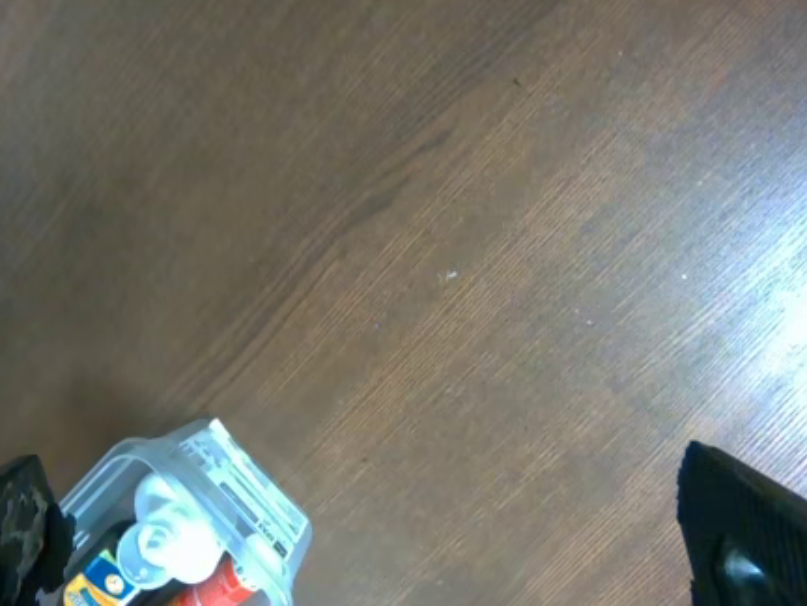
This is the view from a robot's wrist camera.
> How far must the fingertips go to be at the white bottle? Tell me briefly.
I'd put it at 11.9 inches.
